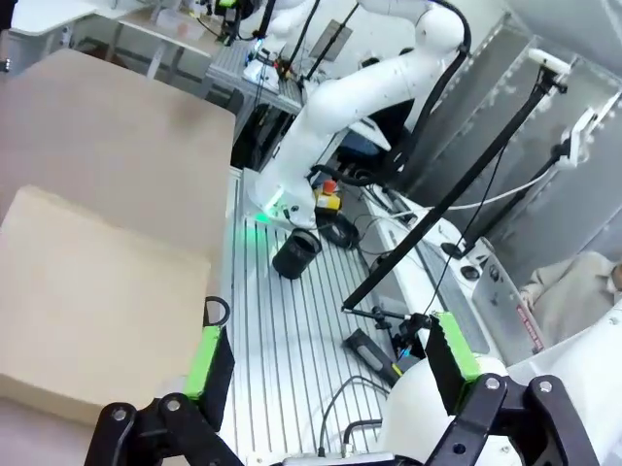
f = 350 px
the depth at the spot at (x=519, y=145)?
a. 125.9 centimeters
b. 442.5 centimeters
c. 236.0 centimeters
c
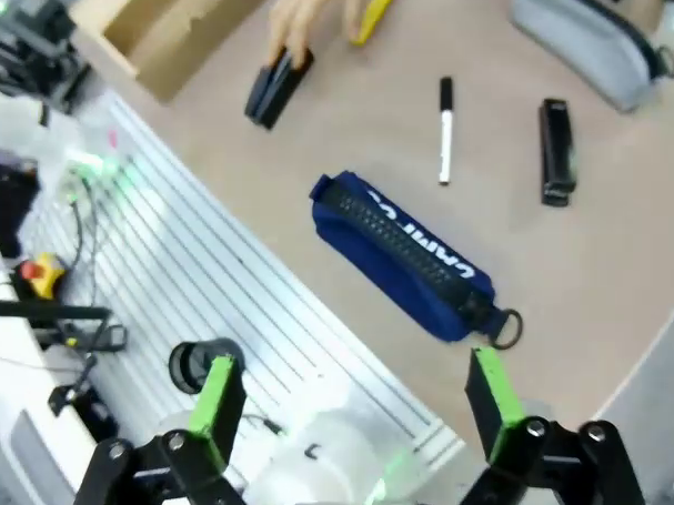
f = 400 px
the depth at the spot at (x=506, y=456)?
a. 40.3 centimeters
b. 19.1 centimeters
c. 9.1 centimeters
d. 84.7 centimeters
c
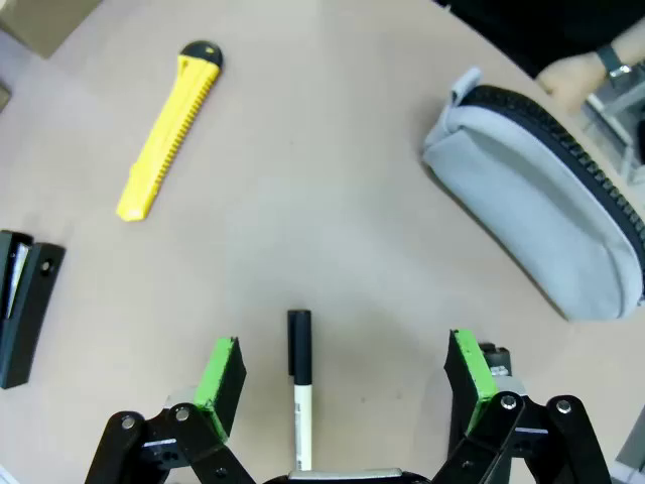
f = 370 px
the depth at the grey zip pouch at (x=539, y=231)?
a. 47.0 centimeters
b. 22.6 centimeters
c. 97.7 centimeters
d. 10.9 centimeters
b
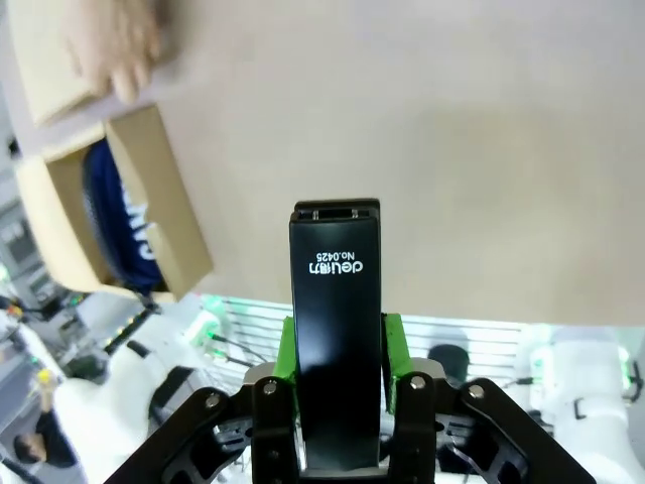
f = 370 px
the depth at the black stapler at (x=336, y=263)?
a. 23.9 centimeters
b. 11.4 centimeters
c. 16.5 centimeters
b
